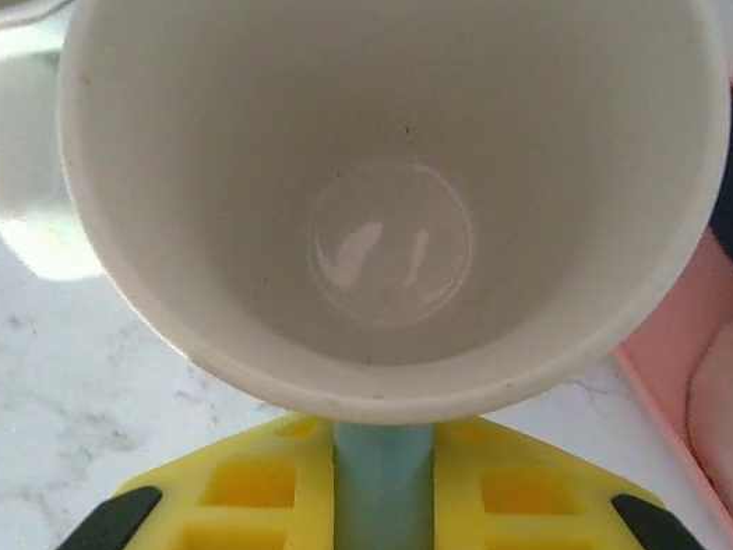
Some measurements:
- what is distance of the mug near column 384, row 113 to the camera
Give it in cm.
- Estimated at 12.2 centimetres.
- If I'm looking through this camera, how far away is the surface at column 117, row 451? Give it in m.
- Somewhere near 0.186 metres.
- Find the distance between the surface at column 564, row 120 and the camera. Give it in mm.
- About 91 millimetres from the camera.
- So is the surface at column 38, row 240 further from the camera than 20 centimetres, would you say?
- Nope.
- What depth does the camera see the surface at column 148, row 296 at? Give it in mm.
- Roughly 62 millimetres.
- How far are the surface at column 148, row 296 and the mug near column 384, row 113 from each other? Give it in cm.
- My estimate is 7.7 centimetres.
